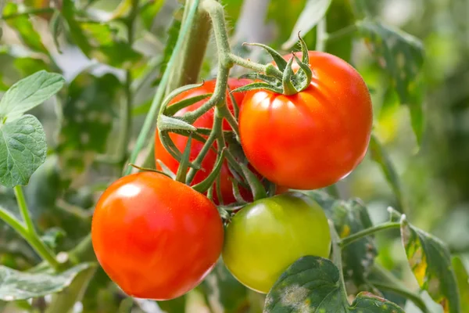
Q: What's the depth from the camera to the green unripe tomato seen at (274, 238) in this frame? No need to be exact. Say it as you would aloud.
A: forty-two centimetres
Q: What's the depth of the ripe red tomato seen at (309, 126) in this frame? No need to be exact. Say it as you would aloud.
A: forty centimetres
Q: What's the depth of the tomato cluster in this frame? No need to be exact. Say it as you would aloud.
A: forty-two centimetres
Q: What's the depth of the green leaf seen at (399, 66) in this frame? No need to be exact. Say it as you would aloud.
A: sixty centimetres
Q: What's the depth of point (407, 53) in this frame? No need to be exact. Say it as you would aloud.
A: sixty-one centimetres
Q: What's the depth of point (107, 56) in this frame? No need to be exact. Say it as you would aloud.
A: sixty-five centimetres
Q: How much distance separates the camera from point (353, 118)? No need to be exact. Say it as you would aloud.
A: forty centimetres
